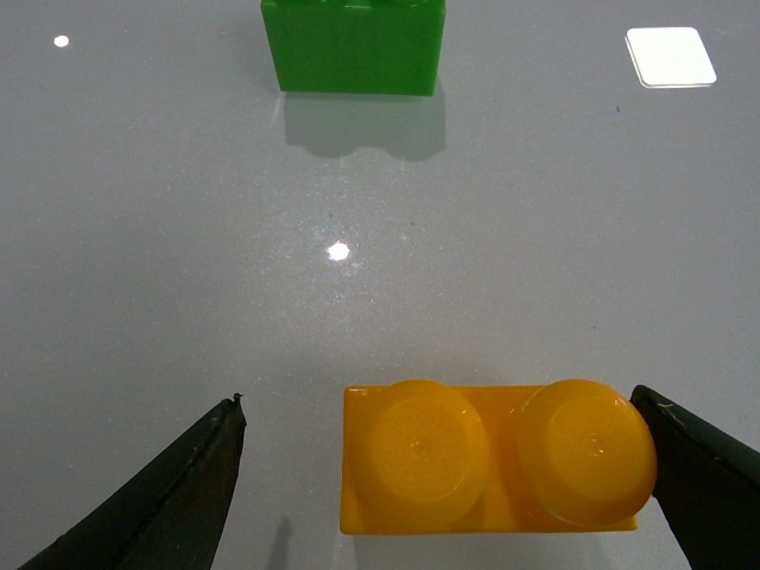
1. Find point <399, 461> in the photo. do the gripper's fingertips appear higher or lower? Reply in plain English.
The gripper's fingertips are higher in the photo.
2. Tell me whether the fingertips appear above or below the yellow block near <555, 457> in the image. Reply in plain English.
In the image, the fingertips are above the yellow block near <555, 457>.
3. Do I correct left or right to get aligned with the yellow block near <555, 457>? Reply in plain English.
The yellow block near <555, 457> lies to the gripper's right.
